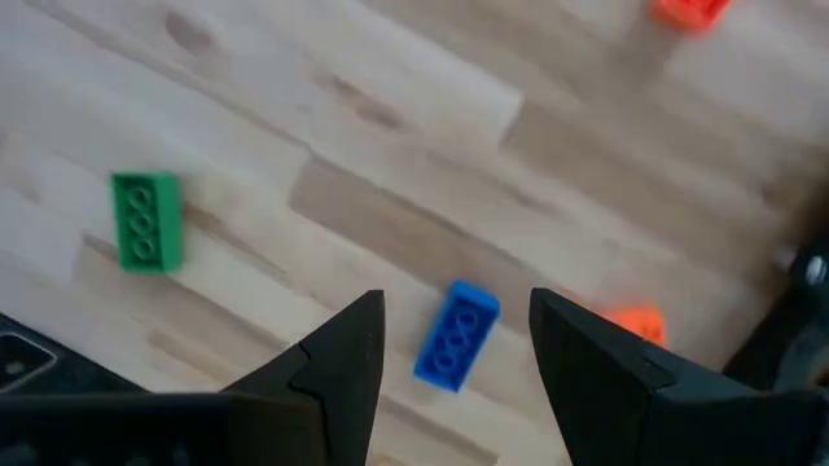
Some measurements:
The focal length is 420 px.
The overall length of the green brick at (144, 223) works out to 6.5 cm.
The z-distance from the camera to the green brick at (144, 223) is 26.7 cm.
